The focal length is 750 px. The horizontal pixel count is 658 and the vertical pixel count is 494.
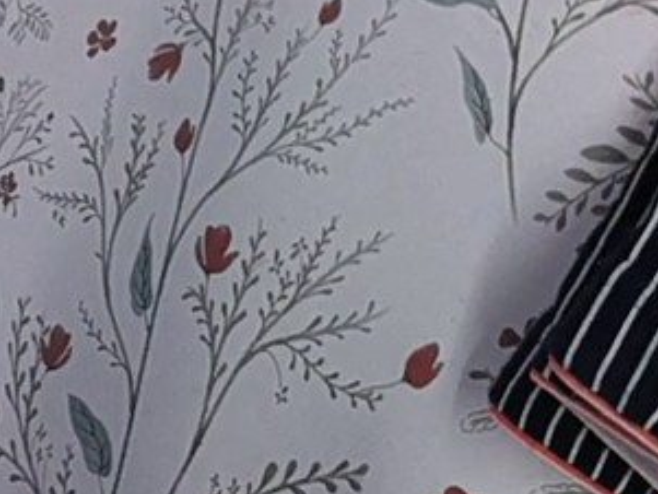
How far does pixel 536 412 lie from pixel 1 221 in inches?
8.62

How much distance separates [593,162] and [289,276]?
0.287 ft

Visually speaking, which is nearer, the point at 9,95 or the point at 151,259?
the point at 151,259

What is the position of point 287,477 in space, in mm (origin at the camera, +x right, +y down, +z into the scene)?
(-12, 62, 194)

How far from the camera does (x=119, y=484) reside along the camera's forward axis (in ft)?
0.725

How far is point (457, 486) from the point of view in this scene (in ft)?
0.566

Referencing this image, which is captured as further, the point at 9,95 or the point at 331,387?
the point at 9,95

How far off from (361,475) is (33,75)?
209 mm

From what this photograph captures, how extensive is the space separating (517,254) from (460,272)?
0.049ft

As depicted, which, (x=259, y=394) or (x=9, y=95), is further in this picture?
(x=9, y=95)

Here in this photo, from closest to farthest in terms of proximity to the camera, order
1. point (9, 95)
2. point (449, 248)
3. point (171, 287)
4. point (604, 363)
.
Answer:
point (604, 363) < point (449, 248) < point (171, 287) < point (9, 95)

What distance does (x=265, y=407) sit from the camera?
20.2 centimetres

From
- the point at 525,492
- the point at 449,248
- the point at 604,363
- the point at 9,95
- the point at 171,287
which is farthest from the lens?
the point at 9,95

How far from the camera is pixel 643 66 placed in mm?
171

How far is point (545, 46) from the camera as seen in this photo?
0.607 feet

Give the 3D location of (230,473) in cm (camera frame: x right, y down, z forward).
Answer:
(-2.8, 6.4, 20.3)

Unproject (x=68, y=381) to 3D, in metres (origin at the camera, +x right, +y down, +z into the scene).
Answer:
(-0.088, 0.046, 0.240)

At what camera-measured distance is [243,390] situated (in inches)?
8.12

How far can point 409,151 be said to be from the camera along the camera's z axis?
19.7cm

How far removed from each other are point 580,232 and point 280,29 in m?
0.115

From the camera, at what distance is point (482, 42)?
19.4 cm

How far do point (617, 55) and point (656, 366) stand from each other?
0.086 meters

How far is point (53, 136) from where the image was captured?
0.271 metres
